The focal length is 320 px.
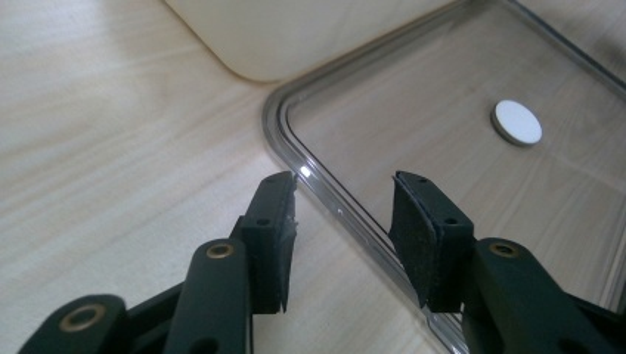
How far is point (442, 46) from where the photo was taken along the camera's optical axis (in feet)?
0.792

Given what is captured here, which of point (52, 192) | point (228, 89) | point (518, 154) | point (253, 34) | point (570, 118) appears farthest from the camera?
point (570, 118)

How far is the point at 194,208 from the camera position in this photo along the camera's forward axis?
0.133m

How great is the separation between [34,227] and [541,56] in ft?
1.197

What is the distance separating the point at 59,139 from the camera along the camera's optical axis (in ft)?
0.429

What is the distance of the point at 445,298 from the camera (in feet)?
0.252

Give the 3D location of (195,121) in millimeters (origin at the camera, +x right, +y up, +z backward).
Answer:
(-55, 26, -152)

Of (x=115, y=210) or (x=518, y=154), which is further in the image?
(x=518, y=154)

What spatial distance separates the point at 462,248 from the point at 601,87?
0.320 m

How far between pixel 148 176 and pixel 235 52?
7.2 cm

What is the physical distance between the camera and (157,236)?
0.124m

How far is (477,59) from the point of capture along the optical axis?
246 mm

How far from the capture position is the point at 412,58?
0.733ft

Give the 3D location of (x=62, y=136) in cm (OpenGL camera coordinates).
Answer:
(-10.3, 1.7, -13.1)

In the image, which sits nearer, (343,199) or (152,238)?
(152,238)

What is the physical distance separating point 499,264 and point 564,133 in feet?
0.750

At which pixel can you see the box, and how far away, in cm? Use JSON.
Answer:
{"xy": [296, 28], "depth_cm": 14.5}

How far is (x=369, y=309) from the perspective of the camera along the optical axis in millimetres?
132

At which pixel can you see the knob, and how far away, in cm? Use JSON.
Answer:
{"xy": [517, 123], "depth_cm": 21.0}
